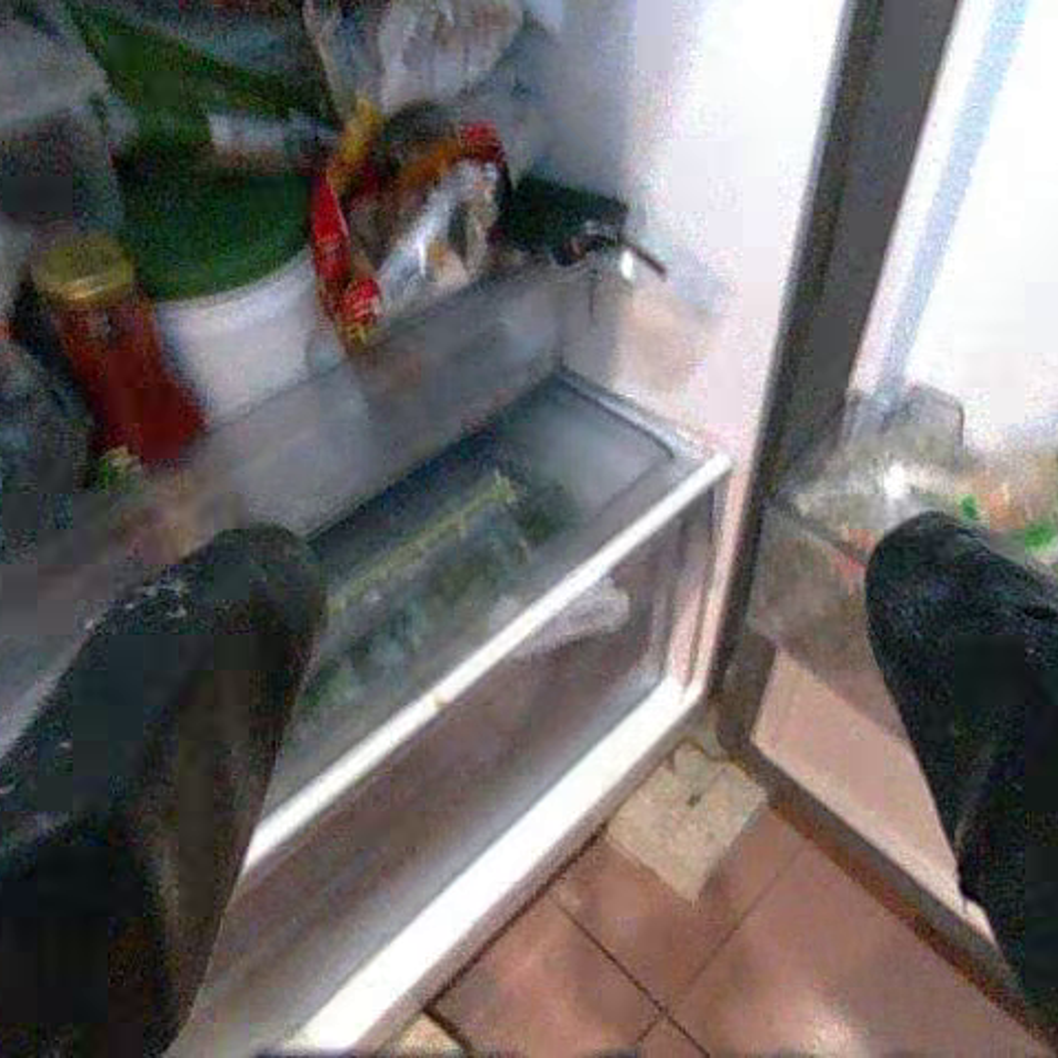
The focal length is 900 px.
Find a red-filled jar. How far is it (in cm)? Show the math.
Location: (146, 408)
Edges: (72, 239), (164, 459)
Size in pixels = sqrt((164 - 72)^2 + (459 - 239)^2) = 238 px
Actual size: about 9.9 cm
Depth = focal length * actual size / size in pixels = 900 * 9.9 / 238 = 37.4 cm
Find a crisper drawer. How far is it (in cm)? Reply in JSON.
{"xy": [474, 799], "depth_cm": 61.7}
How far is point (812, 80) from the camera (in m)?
0.39
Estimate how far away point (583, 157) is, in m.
0.49
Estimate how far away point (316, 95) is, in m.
0.44
